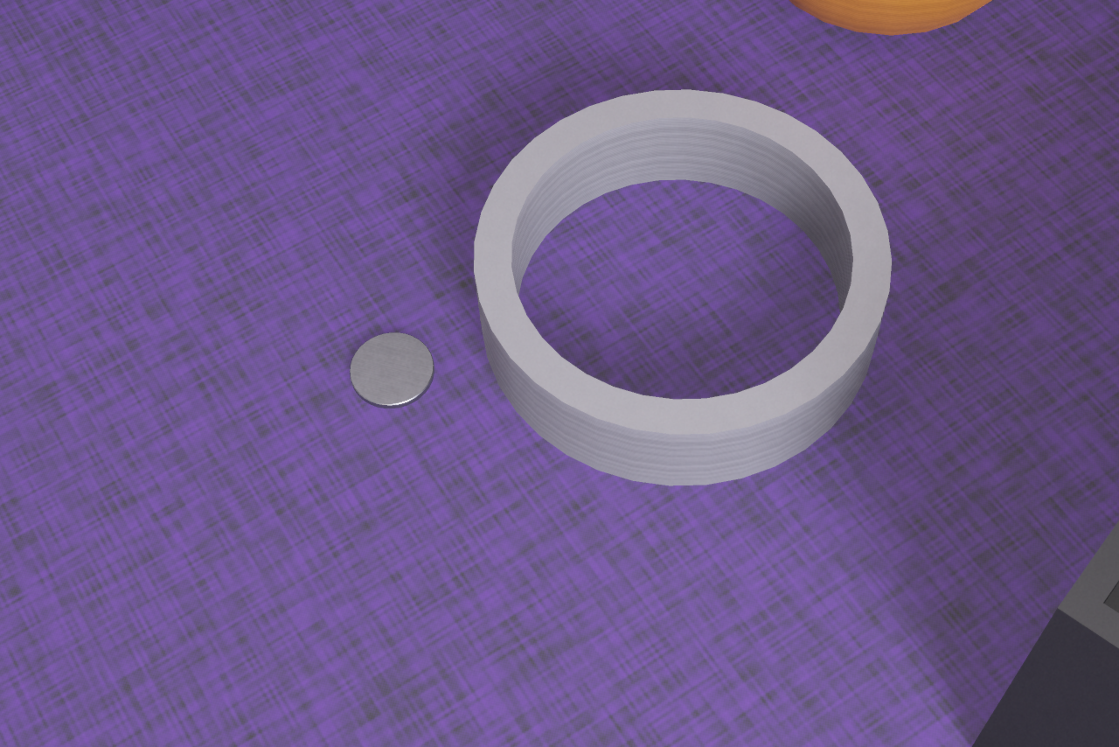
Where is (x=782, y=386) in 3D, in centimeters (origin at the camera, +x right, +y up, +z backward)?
(4.7, -0.3, -34.2)

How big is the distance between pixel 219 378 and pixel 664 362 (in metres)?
0.103

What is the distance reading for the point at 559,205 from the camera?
0.389m

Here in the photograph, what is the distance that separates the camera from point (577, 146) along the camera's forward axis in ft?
1.234

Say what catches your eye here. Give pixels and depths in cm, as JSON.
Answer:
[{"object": "coin", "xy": [392, 370], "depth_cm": 37.2}]

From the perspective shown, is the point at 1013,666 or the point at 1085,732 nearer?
the point at 1085,732

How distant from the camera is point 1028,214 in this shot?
15.41 inches

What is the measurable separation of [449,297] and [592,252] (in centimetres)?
3.6

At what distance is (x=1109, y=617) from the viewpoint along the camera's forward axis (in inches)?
10.23

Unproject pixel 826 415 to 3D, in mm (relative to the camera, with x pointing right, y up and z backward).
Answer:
(59, -9, -355)

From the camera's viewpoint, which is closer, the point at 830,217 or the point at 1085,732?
the point at 1085,732

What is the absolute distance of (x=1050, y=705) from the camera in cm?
28.8

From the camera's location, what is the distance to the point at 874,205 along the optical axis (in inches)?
14.36

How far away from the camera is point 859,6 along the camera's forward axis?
0.387 m

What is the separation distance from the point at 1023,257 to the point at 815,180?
0.183ft

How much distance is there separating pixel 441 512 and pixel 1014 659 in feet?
0.411

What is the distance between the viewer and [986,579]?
1.129 ft

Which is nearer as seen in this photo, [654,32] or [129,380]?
[129,380]
